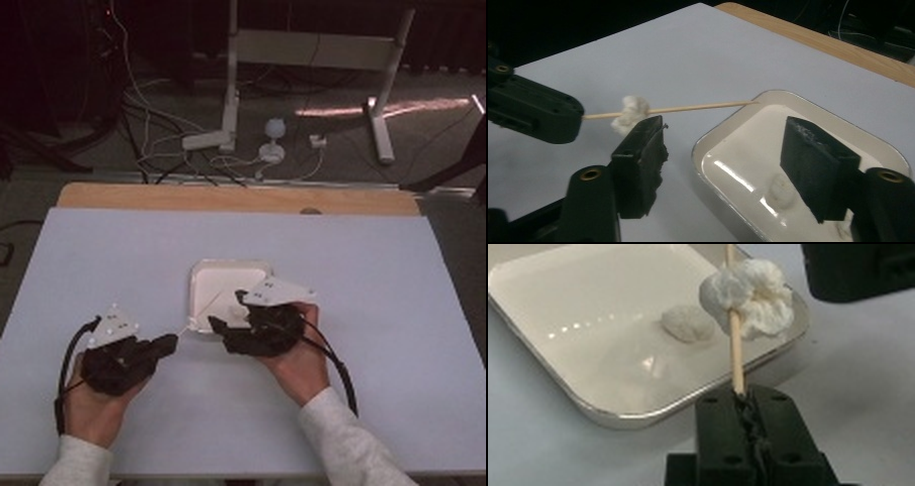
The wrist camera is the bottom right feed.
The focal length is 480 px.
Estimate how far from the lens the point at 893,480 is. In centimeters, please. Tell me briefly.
Depth: 22.9 cm.
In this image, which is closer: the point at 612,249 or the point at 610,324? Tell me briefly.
That's the point at 610,324.
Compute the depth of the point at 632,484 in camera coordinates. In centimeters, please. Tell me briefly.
Close to 19.8 cm.
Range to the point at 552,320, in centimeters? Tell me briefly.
It's about 25.5 cm away.
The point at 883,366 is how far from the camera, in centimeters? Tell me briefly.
Maybe 28.9 cm.
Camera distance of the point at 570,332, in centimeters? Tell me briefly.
25.1 cm from the camera.
